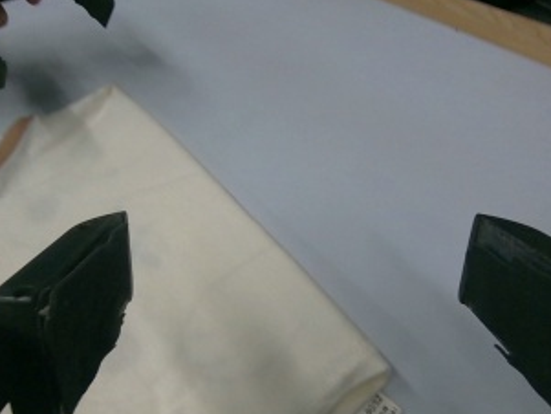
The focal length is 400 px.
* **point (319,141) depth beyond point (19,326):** 8.1 inches
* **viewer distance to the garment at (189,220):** 8.9 inches
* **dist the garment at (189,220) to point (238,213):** 1.1 inches
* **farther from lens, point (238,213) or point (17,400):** point (238,213)
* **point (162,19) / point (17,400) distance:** 16.1 inches
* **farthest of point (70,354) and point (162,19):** point (162,19)
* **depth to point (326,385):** 6.5 inches
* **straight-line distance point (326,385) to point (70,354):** 5.0 inches
